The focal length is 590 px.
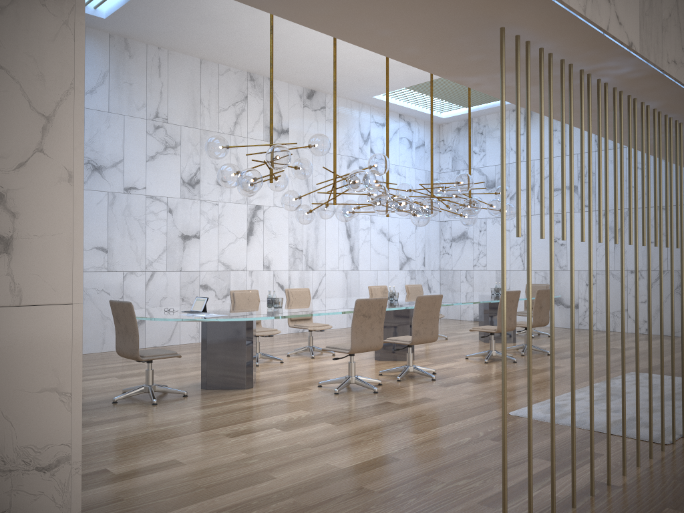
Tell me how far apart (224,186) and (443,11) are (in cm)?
432

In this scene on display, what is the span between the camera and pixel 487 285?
14256mm

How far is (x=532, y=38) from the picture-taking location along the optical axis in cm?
305

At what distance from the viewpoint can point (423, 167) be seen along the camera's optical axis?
14837 millimetres

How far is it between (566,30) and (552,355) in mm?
1650

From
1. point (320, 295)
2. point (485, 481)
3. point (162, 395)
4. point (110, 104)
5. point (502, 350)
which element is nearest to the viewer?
point (502, 350)

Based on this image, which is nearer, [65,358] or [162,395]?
[65,358]

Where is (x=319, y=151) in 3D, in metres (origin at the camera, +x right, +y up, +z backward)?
(-0.28, 1.30, -7.30)

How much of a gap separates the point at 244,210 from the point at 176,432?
673 cm

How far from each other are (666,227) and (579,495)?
6.98ft

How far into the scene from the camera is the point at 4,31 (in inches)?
42.1

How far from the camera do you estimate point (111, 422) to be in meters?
5.04

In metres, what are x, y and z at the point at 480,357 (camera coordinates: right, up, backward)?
(2.04, -1.48, -8.71)

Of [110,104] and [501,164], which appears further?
[110,104]

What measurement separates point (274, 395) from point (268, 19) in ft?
18.5

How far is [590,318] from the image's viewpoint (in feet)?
11.3

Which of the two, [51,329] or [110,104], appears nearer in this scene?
[51,329]

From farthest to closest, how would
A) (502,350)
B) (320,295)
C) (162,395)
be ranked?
(320,295) → (162,395) → (502,350)

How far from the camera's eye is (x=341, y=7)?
2.69m

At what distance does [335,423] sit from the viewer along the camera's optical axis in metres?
5.00

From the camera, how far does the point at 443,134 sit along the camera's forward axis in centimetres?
1525

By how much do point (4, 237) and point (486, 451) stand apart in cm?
386

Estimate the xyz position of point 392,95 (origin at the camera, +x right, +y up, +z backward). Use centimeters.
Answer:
(111, 355, -1302)
